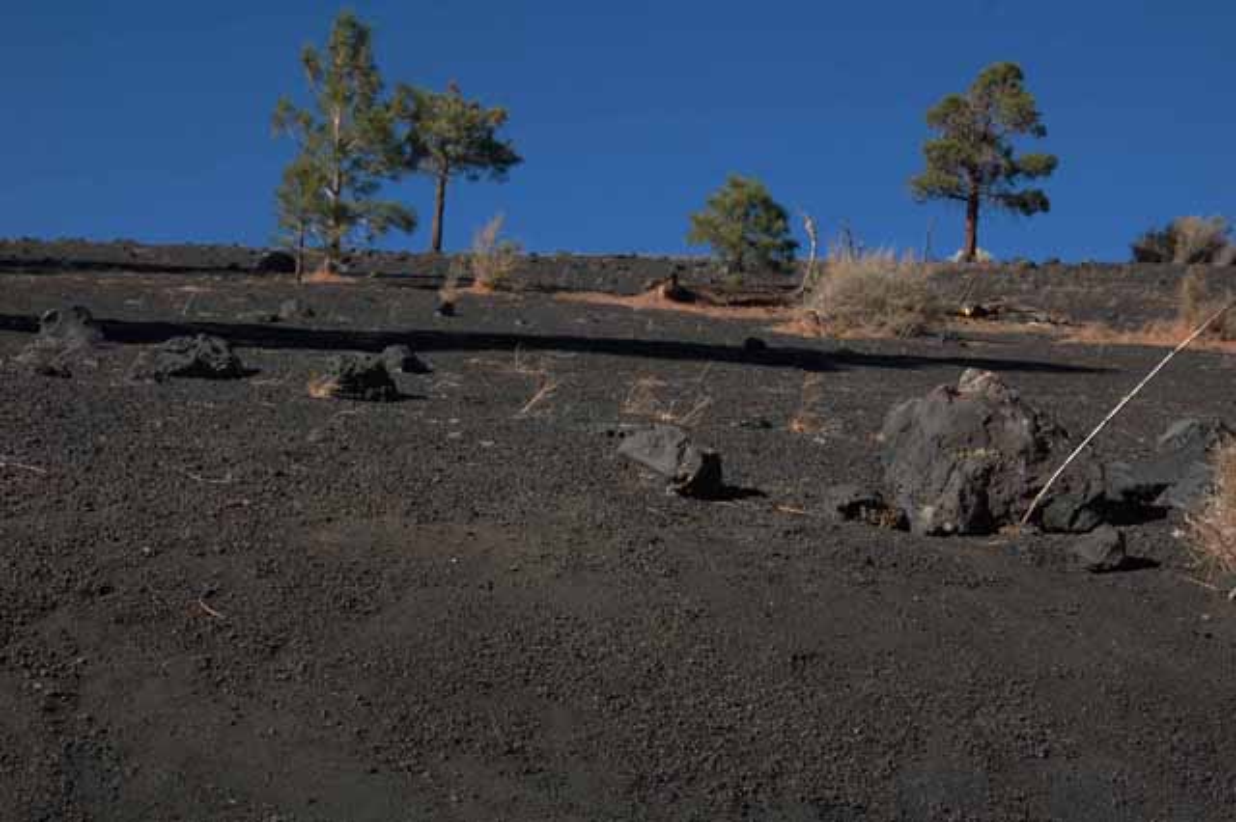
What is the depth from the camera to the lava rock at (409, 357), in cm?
1118.8
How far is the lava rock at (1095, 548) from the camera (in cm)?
636.3
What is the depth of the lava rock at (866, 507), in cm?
677.7
